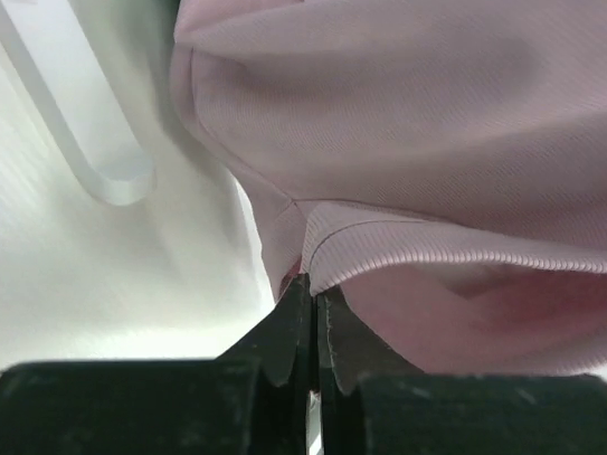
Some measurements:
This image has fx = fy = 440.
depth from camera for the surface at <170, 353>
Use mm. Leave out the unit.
249
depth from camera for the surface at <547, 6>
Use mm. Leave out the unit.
127
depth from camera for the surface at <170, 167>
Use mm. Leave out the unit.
258
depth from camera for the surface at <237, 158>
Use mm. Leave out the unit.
221
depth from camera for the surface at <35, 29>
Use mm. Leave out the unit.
195
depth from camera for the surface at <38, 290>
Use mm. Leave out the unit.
203
